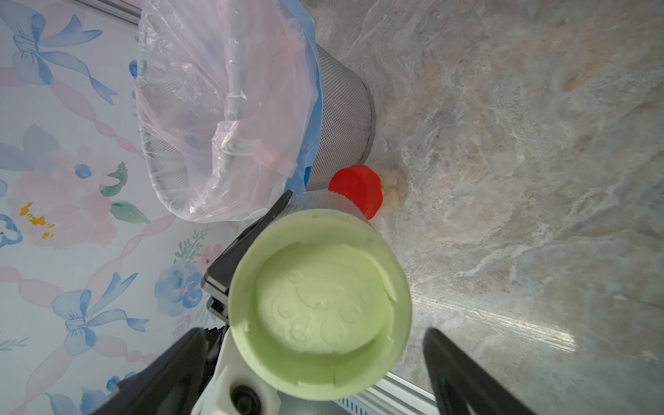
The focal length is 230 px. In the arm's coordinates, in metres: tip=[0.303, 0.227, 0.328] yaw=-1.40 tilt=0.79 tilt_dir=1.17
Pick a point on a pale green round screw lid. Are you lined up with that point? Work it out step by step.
Pale green round screw lid: pixel (321, 309)
Going straight down, the gripper lands at: (324, 336)
Offset right in the image ≈ -0.001 m
Offset up in the image ≈ 0.010 m
Image right, in the arm's axes = (cos(yaw), sin(yaw)) = (cos(-1.40), sin(-1.40)) = (0.170, -0.985)
Image up, in the arm's axes = (-sin(yaw), cos(yaw)) = (0.985, 0.170)
Move = offset right × image right + offset up × image up = -0.001 × (0.170, -0.985) + 0.010 × (0.985, 0.170) = (0.010, 0.003) m
Goal = tip + move = (0.303, 0.227) + (0.010, 0.003) = (0.313, 0.230) m
Length of the move = √(0.010² + 0.003²) = 0.010 m
Lined up (within 0.02 m)? 0.010 < 0.02, so yes
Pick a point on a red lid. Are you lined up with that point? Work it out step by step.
Red lid: pixel (356, 182)
Going straight down, the gripper lands at: (324, 336)
Offset right in the image ≈ -0.097 m (as if seen from straight overhead; perspective puts the point's pixel right of the landing spot)
Offset up in the image ≈ 0.066 m
Image right, in the arm's axes = (cos(yaw), sin(yaw)) = (cos(-1.40), sin(-1.40)) = (0.170, -0.985)
Image up, in the arm's axes = (-sin(yaw), cos(yaw)) = (0.985, 0.170)
Move = offset right × image right + offset up × image up = -0.097 × (0.170, -0.985) + 0.066 × (0.985, 0.170) = (0.049, 0.107) m
Goal = tip + move = (0.303, 0.227) + (0.049, 0.107) = (0.352, 0.334) m
Length of the move = √(0.049² + 0.107²) = 0.118 m
Lined up (within 0.02 m)? 0.118 ≥ 0.02, so no
